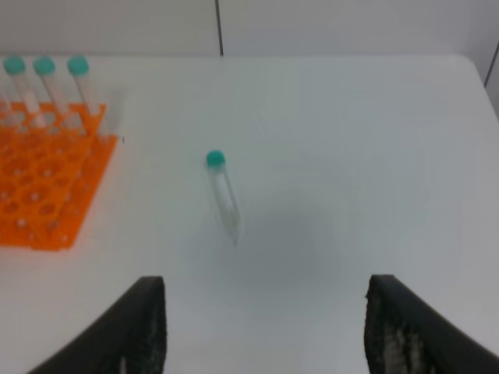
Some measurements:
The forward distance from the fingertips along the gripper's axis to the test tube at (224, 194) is 38 centimeters.
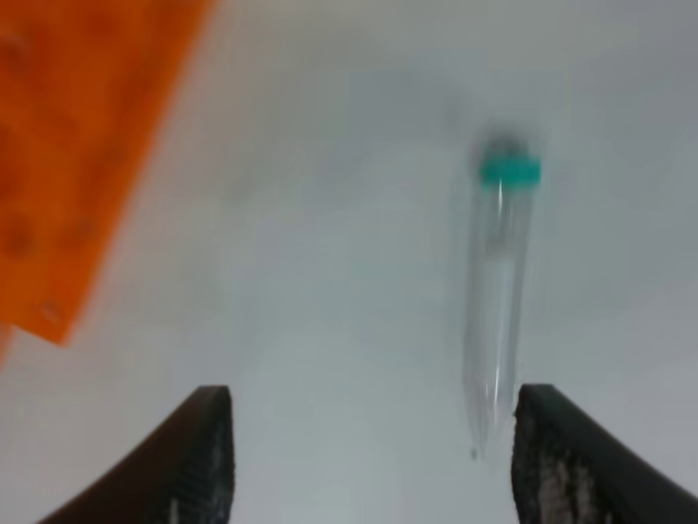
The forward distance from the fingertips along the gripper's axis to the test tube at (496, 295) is 13 centimeters.
